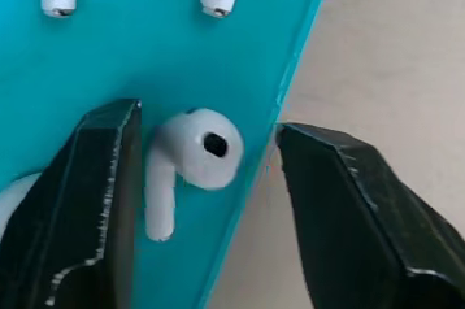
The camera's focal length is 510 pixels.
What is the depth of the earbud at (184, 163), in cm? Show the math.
Actual span ≈ 2.4 cm
Endpoints: (144, 200), (230, 122)
Span in pixels = √((230 − 144)² + (200 − 122)²) = 116 px
Depth = focal length × actual span ÷ span in pixels = 510 × 2.4 ÷ 116 = 10.6 cm
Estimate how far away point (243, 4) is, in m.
0.101
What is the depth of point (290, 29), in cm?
10.4
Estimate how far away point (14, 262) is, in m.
0.063
